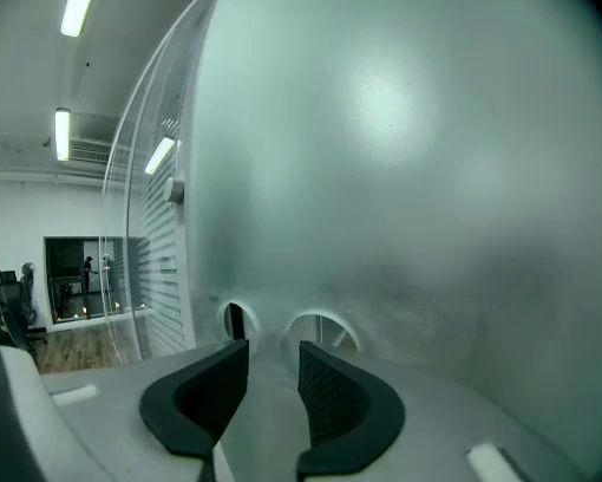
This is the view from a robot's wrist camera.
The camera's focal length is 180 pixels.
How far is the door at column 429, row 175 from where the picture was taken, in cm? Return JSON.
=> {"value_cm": 10.2}
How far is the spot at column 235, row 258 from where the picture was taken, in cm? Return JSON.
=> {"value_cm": 14.4}
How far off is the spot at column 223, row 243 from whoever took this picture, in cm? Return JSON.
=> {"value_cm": 14.9}
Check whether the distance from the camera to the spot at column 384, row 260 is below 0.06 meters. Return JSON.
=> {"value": false}
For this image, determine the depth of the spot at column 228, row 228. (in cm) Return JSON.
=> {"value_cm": 14.8}
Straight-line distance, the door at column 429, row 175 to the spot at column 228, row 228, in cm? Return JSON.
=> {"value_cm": 15.5}
